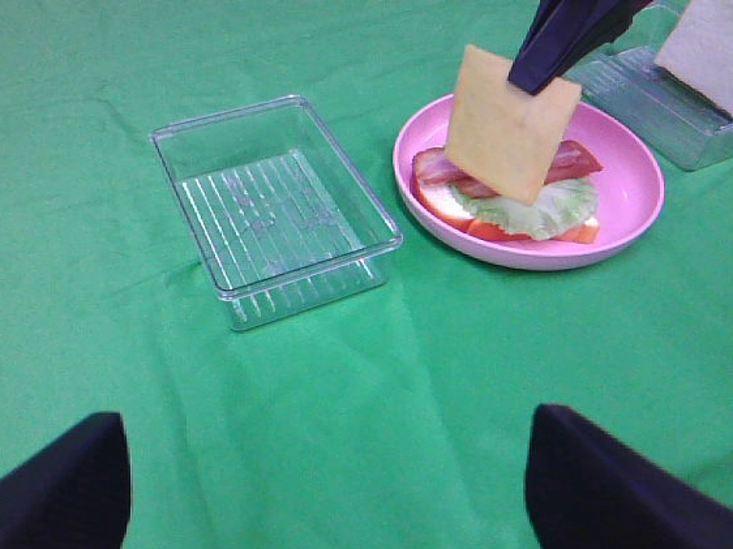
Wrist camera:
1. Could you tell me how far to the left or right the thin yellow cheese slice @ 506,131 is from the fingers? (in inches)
Right: 4.9 in
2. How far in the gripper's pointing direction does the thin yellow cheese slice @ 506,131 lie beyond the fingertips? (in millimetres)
Approximately 339 mm
